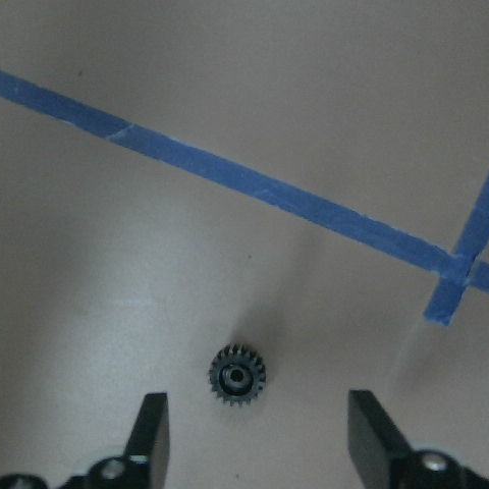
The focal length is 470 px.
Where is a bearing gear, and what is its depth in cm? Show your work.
Pixel: (236, 372)
Endpoints: (237, 344), (237, 402)
Size in the image = 402 - 344 = 58 px
True size ≈ 2.2 cm
Depth = focal length * true size / size in the image = 470 * 2.2 / 58 = 17.8 cm
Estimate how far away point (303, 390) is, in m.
0.182
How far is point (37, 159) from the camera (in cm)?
19.1
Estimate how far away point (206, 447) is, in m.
0.188
